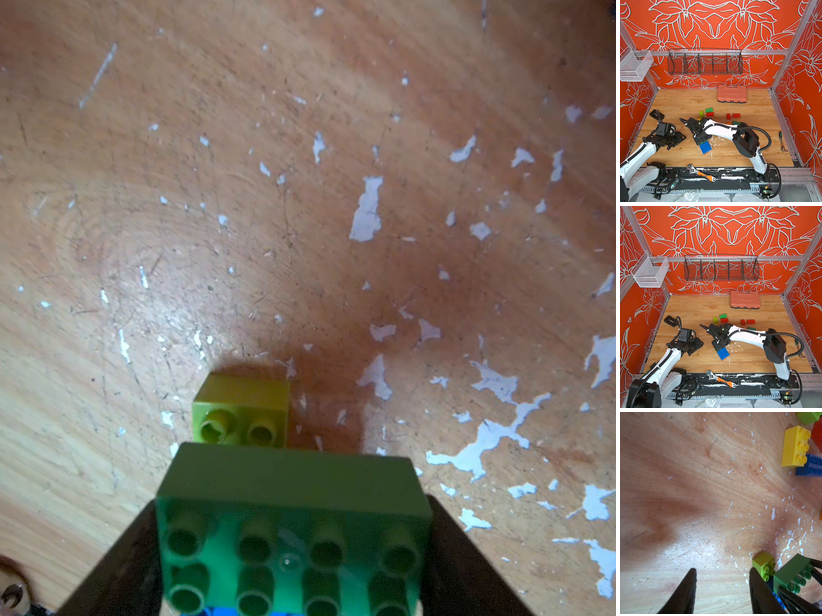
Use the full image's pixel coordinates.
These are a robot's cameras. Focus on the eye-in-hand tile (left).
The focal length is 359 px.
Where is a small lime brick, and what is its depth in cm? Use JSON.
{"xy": [240, 410], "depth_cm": 11.9}
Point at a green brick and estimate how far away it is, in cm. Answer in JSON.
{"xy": [290, 492], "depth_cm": 8.2}
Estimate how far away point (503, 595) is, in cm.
6.2
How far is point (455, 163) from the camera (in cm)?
11.4
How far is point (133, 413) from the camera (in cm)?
14.5
